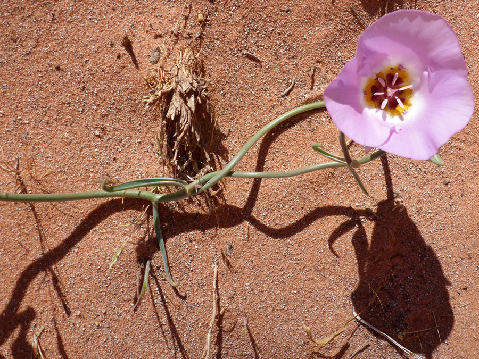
[INFO] the flower petal seen at (415, 41) size along longest axis: 31mm
[INFO] the dried plant debris seen at (183, 113) span: 51mm
[INFO] distance camera to the flower center seen at (389, 90): 150mm
[INFO] width (the flower center seen at (389, 90)): 17mm
[INFO] the dried plant debris seen at (183, 113) span across: 27mm
[INFO] farther one between the flower petal seen at (415, 41) and the green stem seen at (257, 137): the green stem
